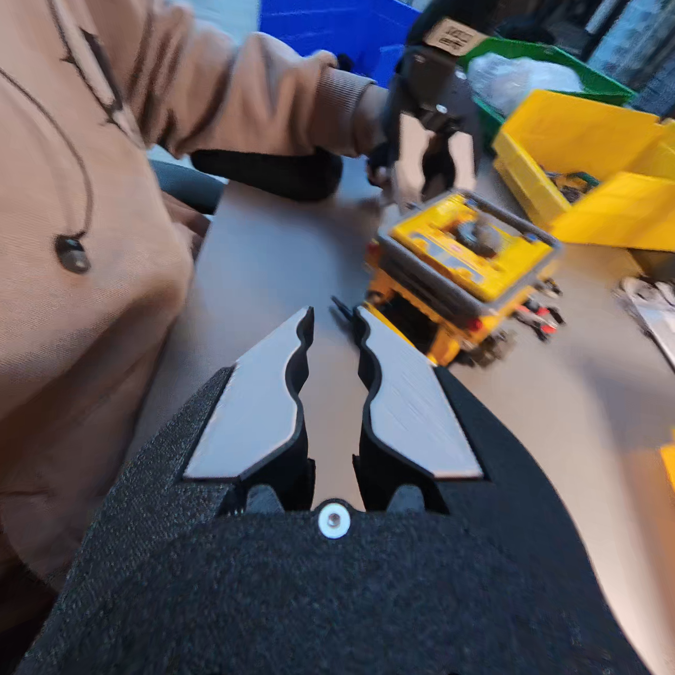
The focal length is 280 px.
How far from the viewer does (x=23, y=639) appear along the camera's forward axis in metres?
0.140

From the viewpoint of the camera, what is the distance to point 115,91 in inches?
7.71

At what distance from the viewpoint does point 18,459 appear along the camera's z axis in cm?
15.1

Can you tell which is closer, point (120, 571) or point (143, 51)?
point (120, 571)

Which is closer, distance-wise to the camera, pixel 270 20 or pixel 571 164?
pixel 270 20

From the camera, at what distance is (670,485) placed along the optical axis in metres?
0.238

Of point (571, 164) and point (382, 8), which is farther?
point (382, 8)

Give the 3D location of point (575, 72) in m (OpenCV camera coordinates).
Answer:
(0.482, -0.537, 0.573)

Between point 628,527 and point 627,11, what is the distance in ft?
22.758

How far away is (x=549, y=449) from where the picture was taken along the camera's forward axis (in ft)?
0.765

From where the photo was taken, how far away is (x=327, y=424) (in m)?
0.210

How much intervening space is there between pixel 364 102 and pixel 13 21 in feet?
0.813

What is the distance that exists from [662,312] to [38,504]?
0.585m

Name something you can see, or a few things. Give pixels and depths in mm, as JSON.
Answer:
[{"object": "tan sleeve", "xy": [277, 98], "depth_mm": 290}]

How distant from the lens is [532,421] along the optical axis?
0.800ft

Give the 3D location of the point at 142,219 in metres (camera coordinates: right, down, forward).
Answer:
(-0.131, -0.079, 0.191)

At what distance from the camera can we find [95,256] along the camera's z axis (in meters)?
0.156

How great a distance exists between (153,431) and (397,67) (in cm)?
34.1
